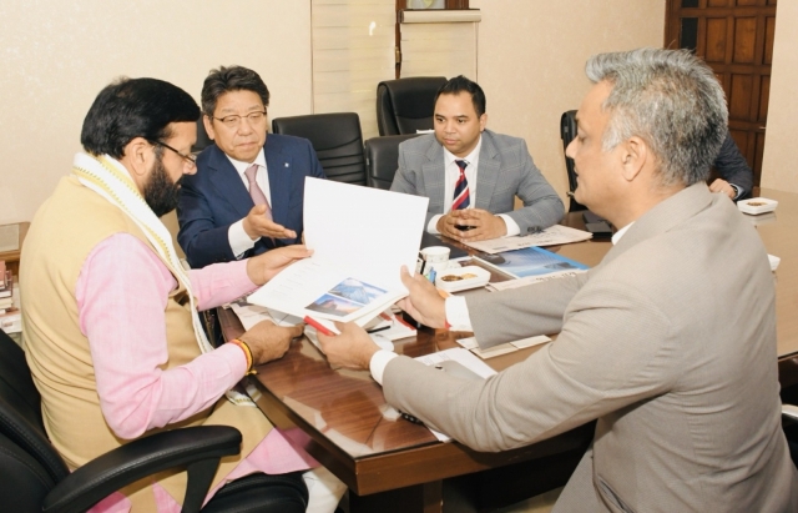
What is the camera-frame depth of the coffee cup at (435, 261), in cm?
224.0
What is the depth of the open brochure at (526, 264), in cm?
233.5
